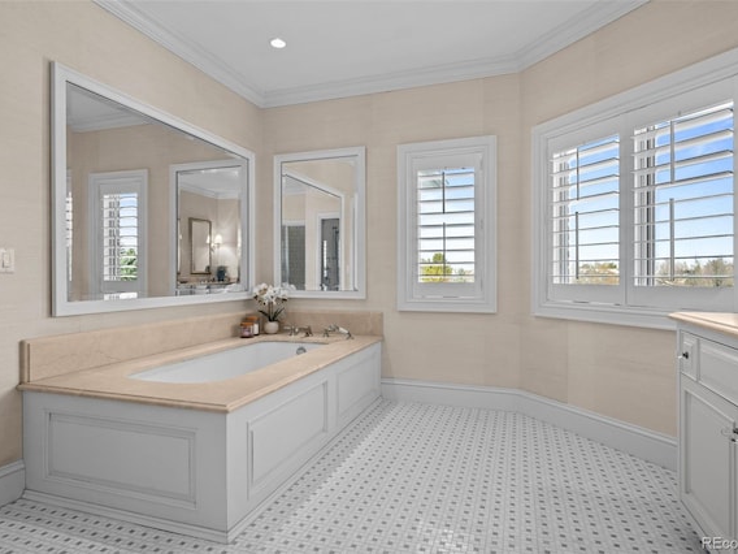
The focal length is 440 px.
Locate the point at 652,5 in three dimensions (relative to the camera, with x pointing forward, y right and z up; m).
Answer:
(2.42, 1.58, 1.51)

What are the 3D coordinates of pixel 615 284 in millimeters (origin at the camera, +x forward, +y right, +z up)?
(2665, 1508, -44)

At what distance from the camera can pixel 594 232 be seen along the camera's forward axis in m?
2.79

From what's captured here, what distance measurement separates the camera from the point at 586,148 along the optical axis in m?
2.83

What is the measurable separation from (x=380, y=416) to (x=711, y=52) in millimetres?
2937

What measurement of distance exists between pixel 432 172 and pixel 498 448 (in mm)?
2134

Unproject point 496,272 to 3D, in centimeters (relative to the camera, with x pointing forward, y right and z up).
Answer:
(342, 100, 4)

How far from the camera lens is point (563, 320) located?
9.94ft

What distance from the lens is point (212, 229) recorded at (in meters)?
3.46

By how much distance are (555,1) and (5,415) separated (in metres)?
3.72

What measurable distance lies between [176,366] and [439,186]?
7.73 ft

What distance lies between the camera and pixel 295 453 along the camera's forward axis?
2302 millimetres

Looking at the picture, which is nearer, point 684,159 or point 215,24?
point 684,159

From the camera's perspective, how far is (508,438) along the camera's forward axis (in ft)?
9.30

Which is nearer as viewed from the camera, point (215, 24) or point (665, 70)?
point (665, 70)

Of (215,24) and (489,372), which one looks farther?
(489,372)

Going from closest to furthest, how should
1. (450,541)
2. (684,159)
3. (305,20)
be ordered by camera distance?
1. (450,541)
2. (684,159)
3. (305,20)

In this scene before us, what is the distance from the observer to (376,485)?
7.27ft

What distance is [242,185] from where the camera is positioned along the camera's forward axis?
12.5 ft

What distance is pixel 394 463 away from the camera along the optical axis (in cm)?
247

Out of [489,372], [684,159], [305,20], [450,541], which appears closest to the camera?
[450,541]

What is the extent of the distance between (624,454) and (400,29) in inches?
120

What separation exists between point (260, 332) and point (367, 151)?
1.86 m
